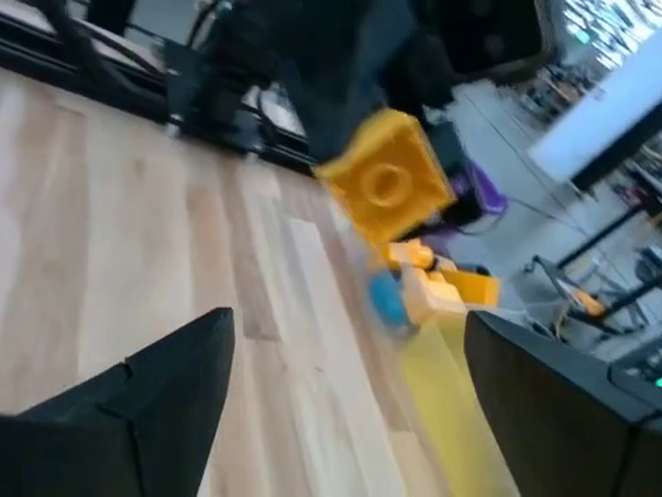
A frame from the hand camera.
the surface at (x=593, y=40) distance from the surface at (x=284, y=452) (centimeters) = 549.0
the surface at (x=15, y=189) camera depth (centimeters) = 34.9
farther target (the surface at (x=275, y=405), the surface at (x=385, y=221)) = surface at (x=275, y=405)
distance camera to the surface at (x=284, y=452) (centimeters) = 33.7
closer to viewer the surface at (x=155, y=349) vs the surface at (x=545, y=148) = surface at (x=155, y=349)
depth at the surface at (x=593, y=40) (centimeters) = 459.5
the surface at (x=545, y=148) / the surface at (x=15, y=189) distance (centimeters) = 526.9
